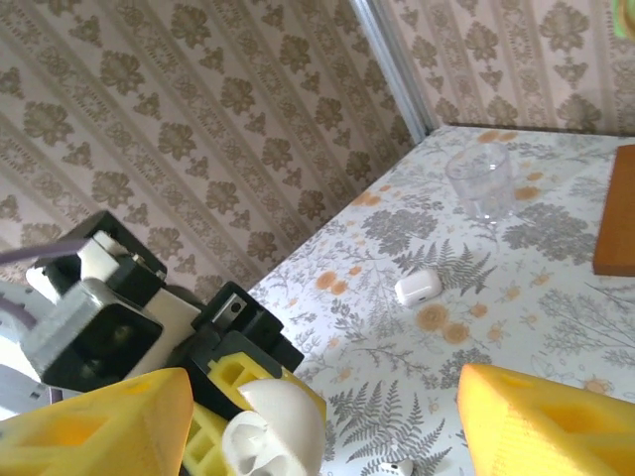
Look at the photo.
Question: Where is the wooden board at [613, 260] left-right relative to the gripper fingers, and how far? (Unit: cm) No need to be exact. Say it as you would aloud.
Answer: Right by thirty-one centimetres

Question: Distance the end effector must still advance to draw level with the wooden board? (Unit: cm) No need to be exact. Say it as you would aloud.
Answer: Twenty-eight centimetres

